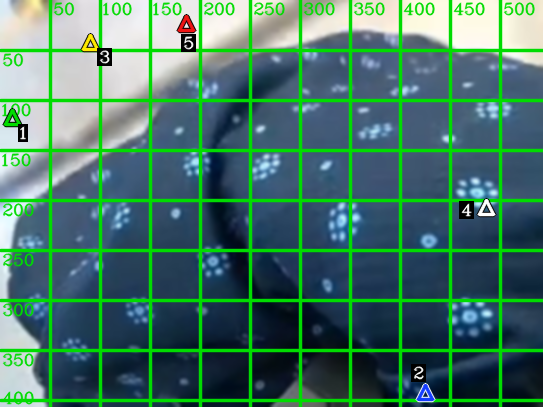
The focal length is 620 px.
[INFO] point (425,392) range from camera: 7 centimetres
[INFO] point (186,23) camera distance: 216 centimetres
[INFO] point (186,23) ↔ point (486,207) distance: 219 centimetres
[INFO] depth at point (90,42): 231 centimetres
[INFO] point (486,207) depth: 8 centimetres
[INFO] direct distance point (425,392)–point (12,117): 241 centimetres
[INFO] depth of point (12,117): 229 centimetres
